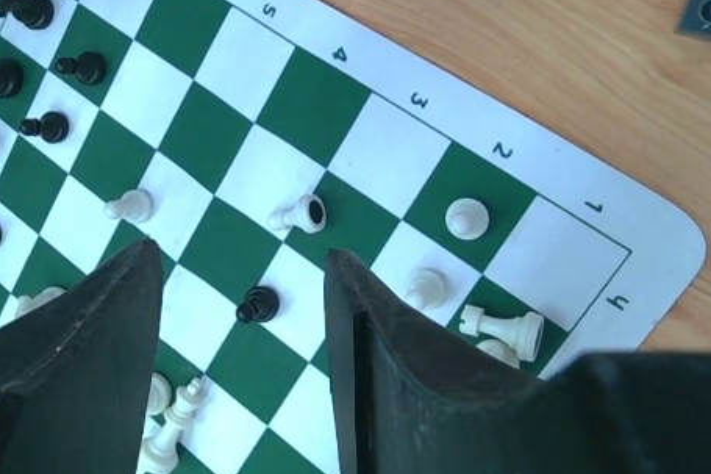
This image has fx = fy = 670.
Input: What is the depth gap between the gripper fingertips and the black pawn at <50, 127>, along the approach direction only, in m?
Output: About 0.146 m
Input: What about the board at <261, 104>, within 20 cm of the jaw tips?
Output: Yes
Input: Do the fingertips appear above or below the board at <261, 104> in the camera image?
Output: Below
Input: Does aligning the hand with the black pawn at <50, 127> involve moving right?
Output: No
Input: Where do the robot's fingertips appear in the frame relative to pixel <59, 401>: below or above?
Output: Above
